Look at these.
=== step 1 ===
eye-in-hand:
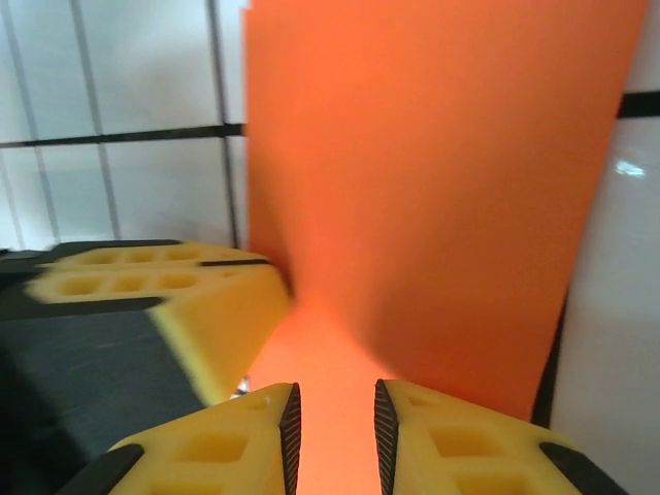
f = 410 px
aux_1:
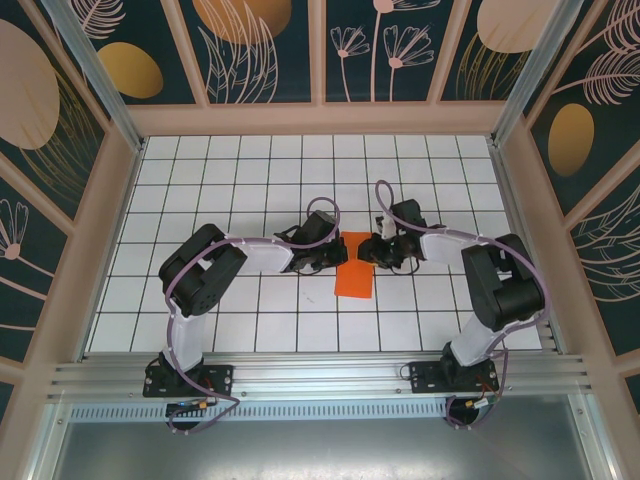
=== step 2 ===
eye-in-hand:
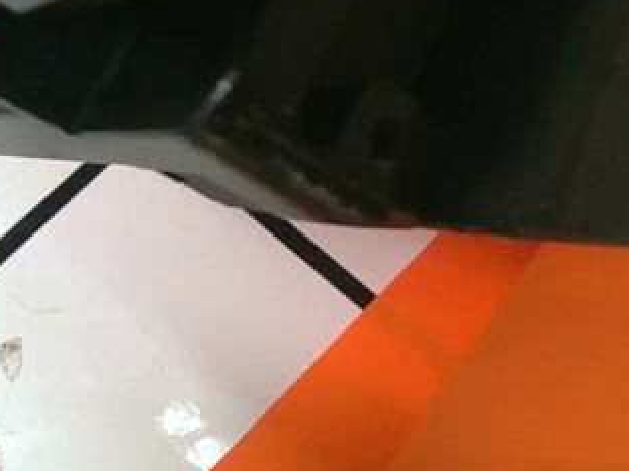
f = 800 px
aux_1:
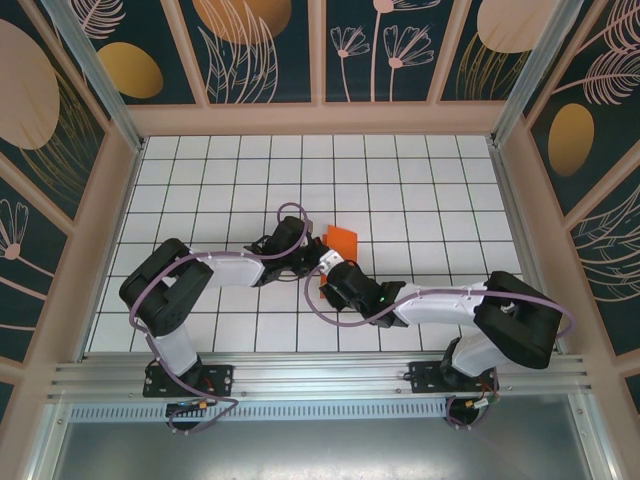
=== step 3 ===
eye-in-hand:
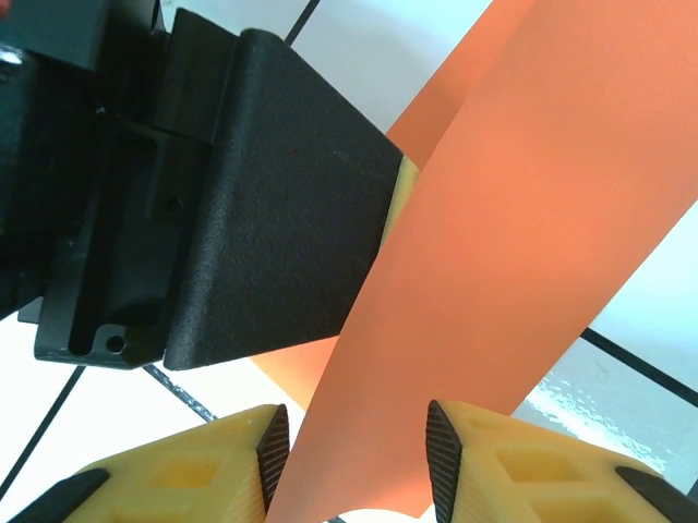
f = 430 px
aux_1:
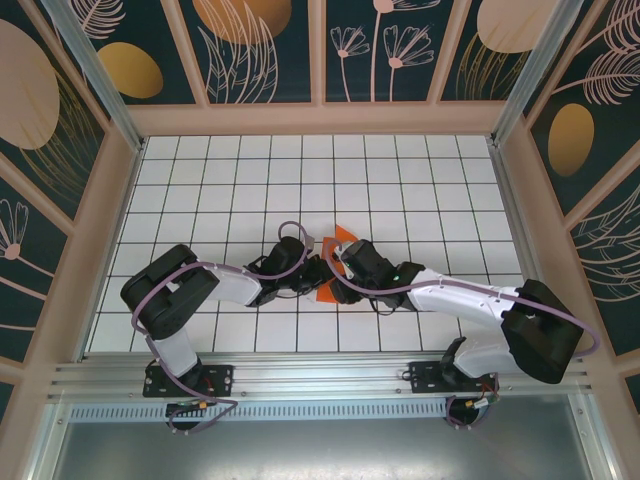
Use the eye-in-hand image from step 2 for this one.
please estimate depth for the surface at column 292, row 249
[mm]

roughly 153 mm

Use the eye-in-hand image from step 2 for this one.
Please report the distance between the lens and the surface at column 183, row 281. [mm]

roughly 150 mm

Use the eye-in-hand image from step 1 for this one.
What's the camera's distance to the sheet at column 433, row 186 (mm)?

roughly 88 mm

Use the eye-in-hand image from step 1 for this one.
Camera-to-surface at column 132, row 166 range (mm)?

roughly 178 mm

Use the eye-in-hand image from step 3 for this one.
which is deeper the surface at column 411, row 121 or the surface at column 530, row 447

the surface at column 411, row 121

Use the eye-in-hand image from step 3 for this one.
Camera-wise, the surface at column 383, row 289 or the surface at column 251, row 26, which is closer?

the surface at column 383, row 289

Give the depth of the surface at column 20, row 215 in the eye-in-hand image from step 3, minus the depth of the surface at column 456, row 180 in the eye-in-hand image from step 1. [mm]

-35 mm

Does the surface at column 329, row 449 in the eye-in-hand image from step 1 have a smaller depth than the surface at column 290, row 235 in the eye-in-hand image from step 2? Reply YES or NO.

YES

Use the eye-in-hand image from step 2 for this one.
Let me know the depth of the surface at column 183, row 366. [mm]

roughly 144 mm

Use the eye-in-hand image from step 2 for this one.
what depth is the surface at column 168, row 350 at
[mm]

roughly 145 mm

